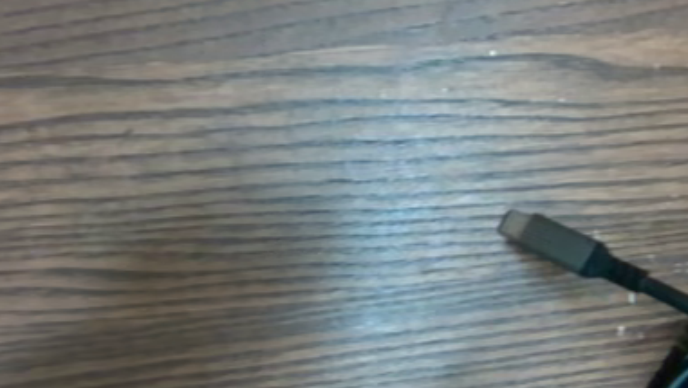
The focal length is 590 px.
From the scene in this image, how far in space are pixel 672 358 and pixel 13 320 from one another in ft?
0.637

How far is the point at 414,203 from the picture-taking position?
0.174 meters

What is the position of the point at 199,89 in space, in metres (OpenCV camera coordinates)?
(-0.041, -0.030, 0.173)

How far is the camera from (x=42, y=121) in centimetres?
16.9

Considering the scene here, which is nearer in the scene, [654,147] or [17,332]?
[17,332]

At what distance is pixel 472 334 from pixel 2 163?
14.1 cm

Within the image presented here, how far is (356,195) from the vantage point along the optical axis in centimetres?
17.3

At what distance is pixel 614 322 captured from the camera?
174 millimetres

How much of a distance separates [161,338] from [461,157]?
0.101m

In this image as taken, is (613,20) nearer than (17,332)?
No

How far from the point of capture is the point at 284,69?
17.6 centimetres

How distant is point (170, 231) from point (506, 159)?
0.101 metres

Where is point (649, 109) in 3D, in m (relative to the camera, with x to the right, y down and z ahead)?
(0.098, -0.027, 0.184)

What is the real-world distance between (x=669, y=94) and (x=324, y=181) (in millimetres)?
115

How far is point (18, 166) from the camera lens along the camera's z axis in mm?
167

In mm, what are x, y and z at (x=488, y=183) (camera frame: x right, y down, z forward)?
(44, -3, 177)

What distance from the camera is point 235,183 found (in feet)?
0.560

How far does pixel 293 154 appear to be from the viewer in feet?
0.568

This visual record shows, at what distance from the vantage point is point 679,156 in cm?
18.3
